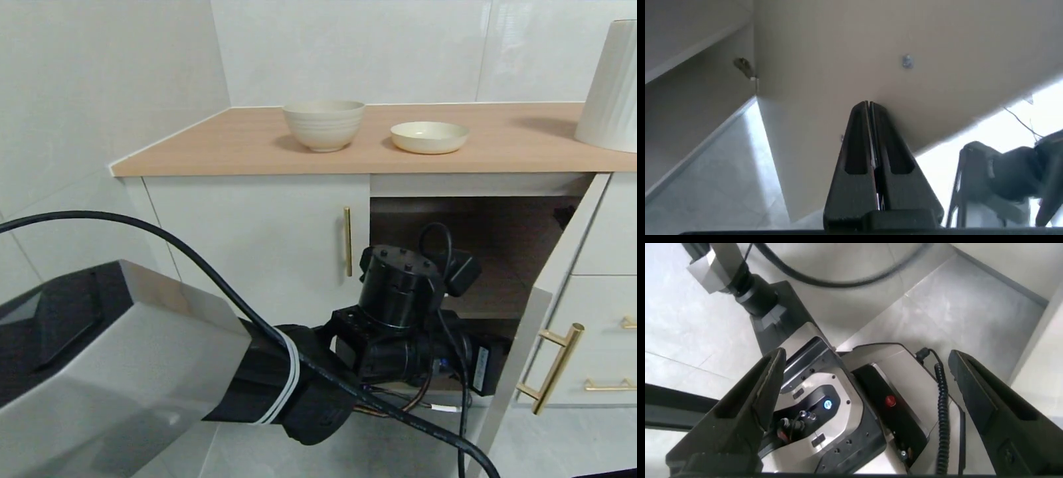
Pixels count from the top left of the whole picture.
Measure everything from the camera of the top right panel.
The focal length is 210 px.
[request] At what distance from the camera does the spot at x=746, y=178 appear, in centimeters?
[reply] 65.9 cm
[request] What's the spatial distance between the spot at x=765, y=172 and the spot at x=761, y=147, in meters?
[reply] 0.087 m
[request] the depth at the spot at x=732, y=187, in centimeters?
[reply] 63.3 cm
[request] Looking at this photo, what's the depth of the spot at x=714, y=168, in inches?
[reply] 25.1 in
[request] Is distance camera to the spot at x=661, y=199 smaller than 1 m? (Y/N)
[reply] Y
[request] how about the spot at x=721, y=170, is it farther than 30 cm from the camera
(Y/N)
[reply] Y
